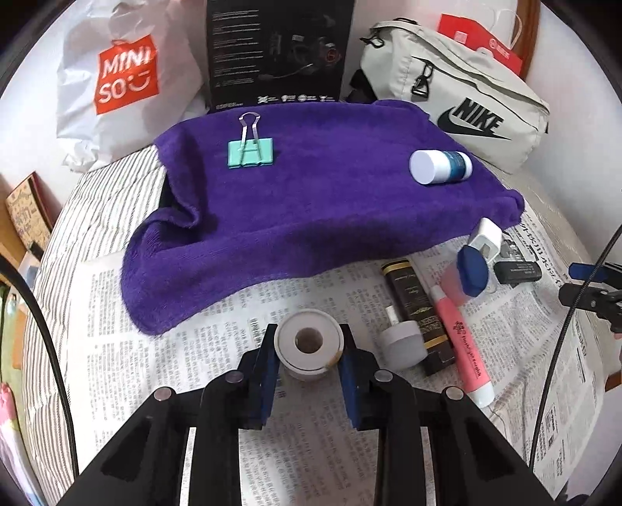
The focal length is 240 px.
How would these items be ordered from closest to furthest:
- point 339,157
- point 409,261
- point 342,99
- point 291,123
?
point 409,261 < point 339,157 < point 291,123 < point 342,99

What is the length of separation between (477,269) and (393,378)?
0.331 ft

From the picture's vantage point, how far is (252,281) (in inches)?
5.58

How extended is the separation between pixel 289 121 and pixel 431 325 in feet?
0.854

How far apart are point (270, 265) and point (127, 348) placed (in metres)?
0.108

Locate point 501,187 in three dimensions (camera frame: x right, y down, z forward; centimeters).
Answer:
(21.8, -9.3, 19.1)

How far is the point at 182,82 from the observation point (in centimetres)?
20.5

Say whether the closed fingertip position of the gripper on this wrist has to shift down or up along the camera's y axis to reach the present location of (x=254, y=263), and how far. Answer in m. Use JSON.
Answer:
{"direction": "up", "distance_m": 0.039}

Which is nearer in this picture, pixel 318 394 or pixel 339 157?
pixel 318 394

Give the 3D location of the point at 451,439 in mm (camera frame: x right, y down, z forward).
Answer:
(42, 49, 47)

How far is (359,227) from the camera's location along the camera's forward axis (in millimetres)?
134

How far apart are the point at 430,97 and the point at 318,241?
12.87 inches

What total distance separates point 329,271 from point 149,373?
0.131m

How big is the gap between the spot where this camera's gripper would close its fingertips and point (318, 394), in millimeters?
35

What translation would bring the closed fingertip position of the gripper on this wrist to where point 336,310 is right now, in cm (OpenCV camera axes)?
(1.8, -1.1, 1.2)

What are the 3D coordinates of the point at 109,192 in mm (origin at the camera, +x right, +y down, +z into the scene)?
(-229, -90, 194)

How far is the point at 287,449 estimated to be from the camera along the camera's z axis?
0.095 meters

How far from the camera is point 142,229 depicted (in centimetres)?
11.5

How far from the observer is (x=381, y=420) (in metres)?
0.064

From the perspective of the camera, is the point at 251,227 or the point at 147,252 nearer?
the point at 147,252

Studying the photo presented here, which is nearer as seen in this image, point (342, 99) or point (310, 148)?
point (310, 148)

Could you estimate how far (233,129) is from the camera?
0.745 feet

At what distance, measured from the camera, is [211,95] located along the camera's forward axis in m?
0.263

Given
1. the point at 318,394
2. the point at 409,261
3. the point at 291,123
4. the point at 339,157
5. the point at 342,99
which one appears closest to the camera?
the point at 318,394

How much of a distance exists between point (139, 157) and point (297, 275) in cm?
27.8

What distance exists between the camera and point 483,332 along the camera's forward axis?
136mm

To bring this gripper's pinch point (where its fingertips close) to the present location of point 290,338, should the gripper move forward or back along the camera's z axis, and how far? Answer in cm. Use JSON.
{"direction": "back", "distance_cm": 3.2}
